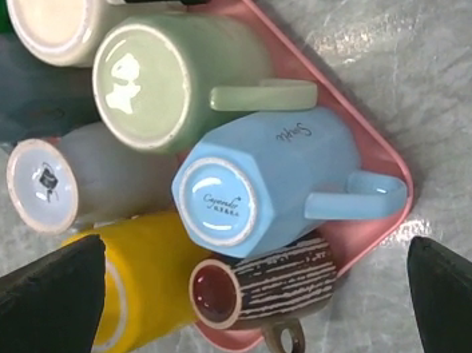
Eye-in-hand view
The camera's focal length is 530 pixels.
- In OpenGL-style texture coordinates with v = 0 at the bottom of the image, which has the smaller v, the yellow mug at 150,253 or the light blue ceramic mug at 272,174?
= the yellow mug
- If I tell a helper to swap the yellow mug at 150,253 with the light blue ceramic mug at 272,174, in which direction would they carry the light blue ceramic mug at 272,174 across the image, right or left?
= left
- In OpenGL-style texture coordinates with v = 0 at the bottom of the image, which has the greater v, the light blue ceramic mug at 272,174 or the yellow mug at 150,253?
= the light blue ceramic mug
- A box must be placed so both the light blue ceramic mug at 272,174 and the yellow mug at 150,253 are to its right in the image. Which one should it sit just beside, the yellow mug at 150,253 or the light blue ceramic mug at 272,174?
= the yellow mug
